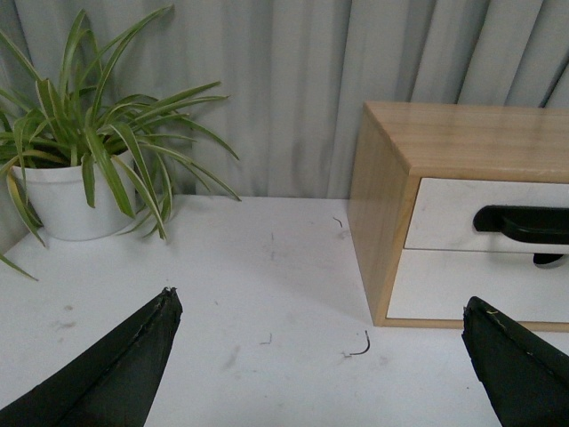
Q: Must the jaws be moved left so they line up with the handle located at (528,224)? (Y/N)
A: N
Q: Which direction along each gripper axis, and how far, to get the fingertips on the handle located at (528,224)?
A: right by 8.7 inches, then down by 4.0 inches, then forward by 8.1 inches
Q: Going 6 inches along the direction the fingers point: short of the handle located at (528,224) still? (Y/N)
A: Y
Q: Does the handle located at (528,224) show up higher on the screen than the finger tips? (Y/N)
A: Y
